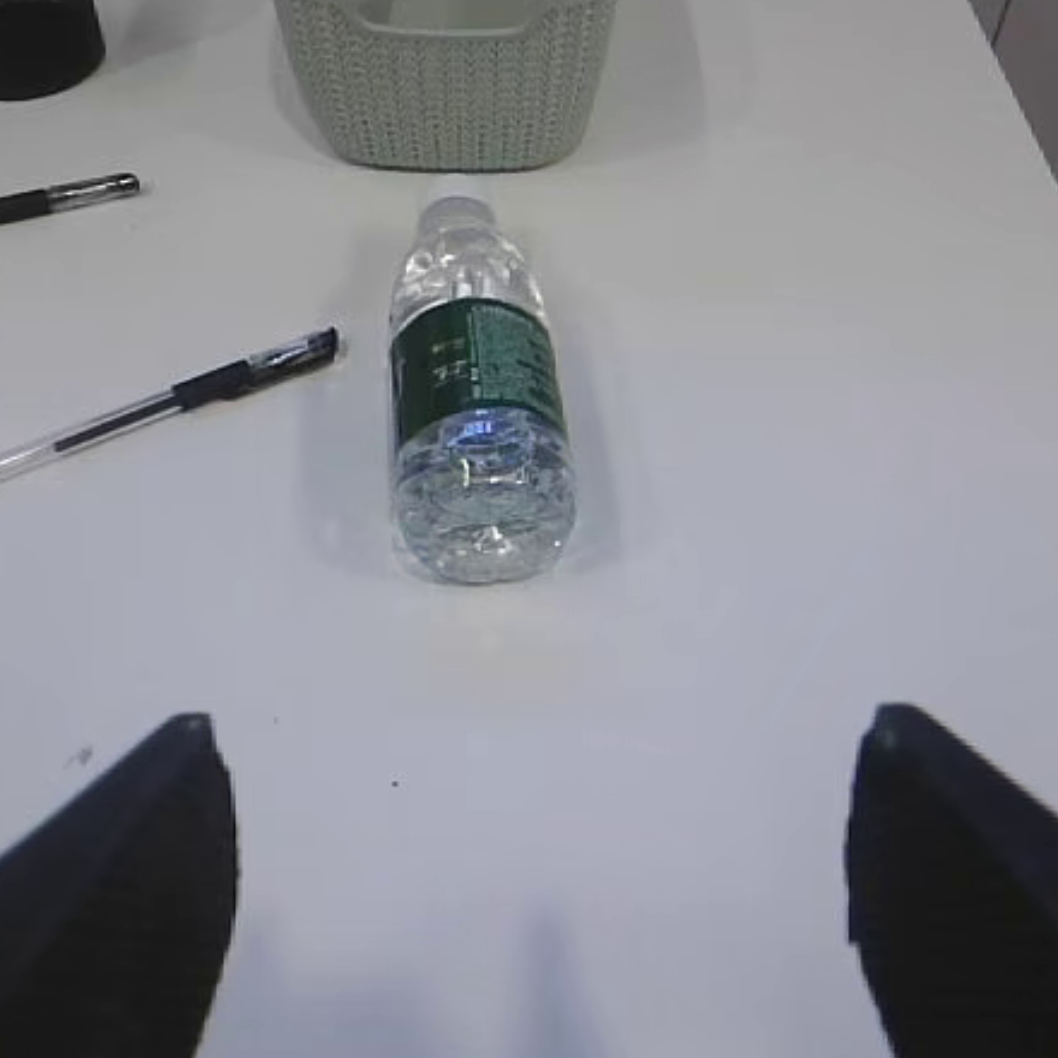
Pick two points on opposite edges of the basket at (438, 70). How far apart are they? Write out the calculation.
Physical span: about 13.4 cm
Edges: (294, 68), (602, 68)
Span in pixels = 602 - 294 = 308 px
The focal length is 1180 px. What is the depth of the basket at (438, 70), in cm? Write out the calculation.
Depth = focal length * physical span / span in pixels = 1180 * 13.4 / 308 = 51.3 cm
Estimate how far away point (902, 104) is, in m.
0.60
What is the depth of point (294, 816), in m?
0.35
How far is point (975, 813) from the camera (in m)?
0.09
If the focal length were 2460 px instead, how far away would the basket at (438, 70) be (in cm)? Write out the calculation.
Depth = focal length * physical span / span in pixels = 2460 * 13.4 / 308 = 107.0 cm
